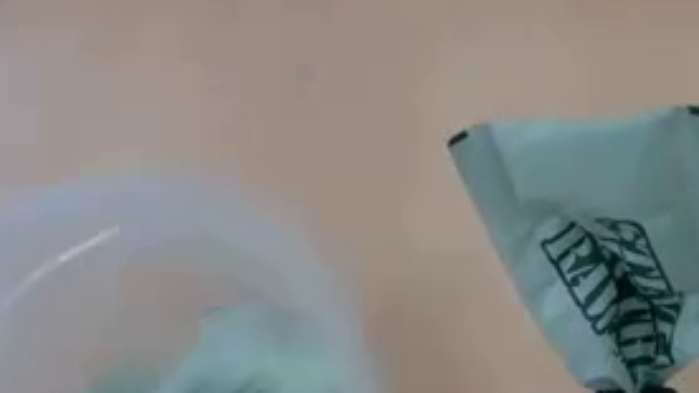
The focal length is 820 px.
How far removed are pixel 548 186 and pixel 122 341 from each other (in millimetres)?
156

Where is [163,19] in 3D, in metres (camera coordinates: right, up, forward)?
(-0.051, 0.050, 0.261)

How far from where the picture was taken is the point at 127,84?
258mm

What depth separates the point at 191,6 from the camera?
10.22 inches

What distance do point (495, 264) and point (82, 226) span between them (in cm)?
11.7

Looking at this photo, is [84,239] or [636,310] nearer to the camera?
[636,310]

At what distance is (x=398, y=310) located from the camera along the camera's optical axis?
208mm

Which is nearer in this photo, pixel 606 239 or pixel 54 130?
pixel 606 239

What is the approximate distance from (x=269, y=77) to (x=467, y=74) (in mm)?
56

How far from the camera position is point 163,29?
10.24 inches

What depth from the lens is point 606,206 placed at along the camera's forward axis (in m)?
0.104

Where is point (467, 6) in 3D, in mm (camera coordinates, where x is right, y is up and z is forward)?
(33, 52, 230)

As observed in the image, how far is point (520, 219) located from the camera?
10.8 cm

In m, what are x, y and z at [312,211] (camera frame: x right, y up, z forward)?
(-0.009, -0.004, 0.225)

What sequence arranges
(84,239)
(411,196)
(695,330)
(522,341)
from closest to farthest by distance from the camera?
(695,330) < (522,341) < (411,196) < (84,239)

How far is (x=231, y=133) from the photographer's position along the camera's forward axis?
241 millimetres

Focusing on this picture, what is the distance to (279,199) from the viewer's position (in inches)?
9.05

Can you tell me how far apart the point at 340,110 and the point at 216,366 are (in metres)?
0.075

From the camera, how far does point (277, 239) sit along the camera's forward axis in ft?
0.742

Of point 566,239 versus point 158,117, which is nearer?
point 566,239

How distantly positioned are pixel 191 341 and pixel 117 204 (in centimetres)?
4.6

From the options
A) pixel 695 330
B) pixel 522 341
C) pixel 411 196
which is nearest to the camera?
pixel 695 330

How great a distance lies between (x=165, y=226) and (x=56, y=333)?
40 mm
